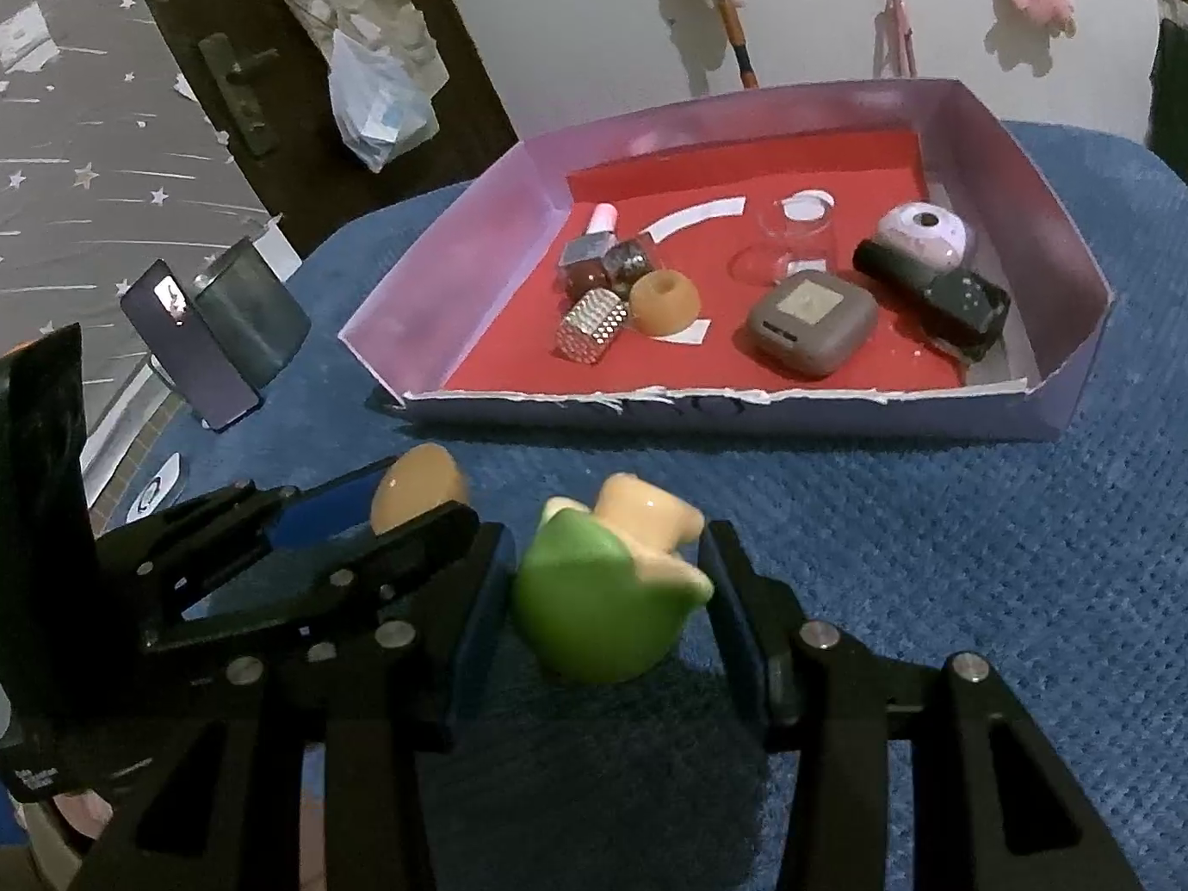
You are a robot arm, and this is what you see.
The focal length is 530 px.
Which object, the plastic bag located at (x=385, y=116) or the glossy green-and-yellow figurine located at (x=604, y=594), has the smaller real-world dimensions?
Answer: The glossy green-and-yellow figurine.
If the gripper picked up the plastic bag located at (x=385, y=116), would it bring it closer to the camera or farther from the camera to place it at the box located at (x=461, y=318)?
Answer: Closer.
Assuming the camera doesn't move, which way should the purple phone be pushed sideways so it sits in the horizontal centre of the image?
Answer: Right.
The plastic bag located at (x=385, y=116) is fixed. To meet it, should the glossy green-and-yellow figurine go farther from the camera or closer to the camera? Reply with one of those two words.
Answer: Farther.
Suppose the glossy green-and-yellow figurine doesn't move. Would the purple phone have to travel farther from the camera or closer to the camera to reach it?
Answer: Closer.
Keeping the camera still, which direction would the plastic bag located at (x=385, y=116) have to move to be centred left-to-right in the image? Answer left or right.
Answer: Right.
